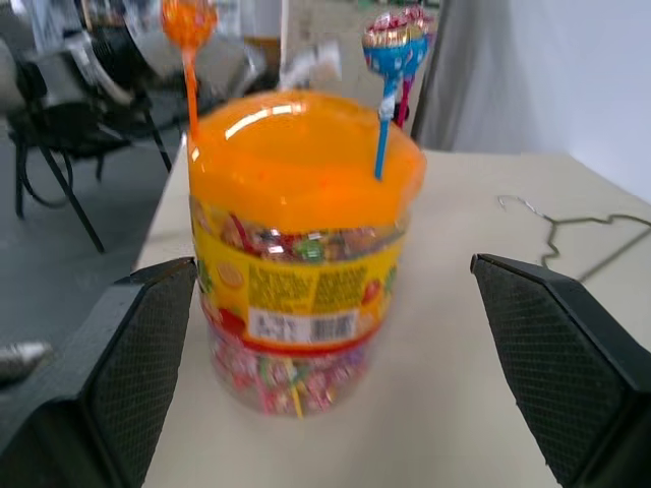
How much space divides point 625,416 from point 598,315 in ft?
0.06

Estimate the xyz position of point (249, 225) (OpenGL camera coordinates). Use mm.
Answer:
(-32, 8, -188)

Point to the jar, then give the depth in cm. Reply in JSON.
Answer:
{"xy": [299, 254], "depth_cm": 19.3}

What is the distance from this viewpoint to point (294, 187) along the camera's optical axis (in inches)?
7.13

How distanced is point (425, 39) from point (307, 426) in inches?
10.28

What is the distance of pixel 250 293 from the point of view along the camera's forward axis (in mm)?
210

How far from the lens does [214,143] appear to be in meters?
0.20

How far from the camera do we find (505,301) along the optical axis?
0.09 m

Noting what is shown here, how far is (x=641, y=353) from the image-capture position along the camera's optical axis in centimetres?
6.1

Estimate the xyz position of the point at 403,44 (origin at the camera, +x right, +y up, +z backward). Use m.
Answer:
(0.036, 0.084, -0.168)

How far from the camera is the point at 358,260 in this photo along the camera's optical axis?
203 mm

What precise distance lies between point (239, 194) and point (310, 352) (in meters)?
0.10

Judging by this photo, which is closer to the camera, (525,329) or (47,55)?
(525,329)

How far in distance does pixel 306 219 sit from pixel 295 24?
0.89 meters

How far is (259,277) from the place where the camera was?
0.20 metres

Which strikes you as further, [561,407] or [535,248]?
[535,248]

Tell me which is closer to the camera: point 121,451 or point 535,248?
point 121,451

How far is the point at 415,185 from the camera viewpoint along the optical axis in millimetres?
209
